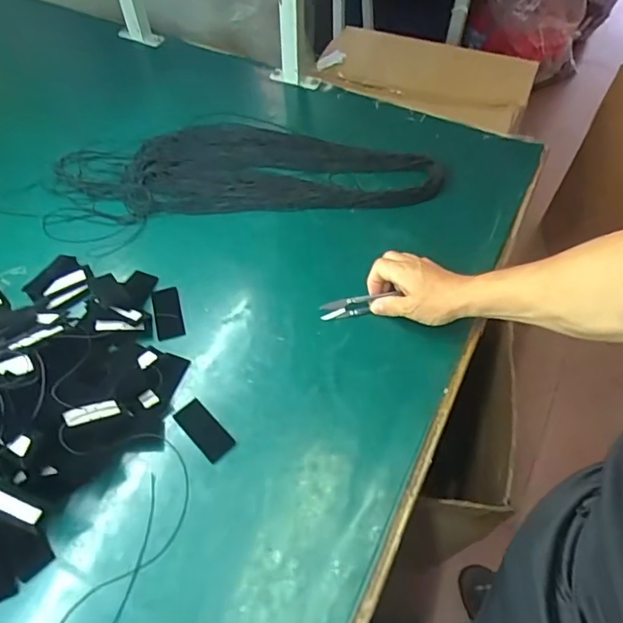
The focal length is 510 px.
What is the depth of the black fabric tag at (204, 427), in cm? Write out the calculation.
Edges: (184, 406), (225, 454)
Actual span ≈ 7.1 cm
Span in pixels = √((225 − 184)² + (454 − 406)²) = 63 px
Distance from the camera = focal length × actual span ÷ span in pixels = 510 × 7.1 ÷ 63 = 57.5 cm
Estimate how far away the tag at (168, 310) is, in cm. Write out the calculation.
Edges: (162, 289), (172, 338)
Actual span ≈ 6.4 cm
Span in pixels = √((172 − 162)² + (338 − 289)²) = 50 px
Distance from the camera = focal length × actual span ÷ span in pixels = 510 × 6.4 ÷ 50 = 65.3 cm
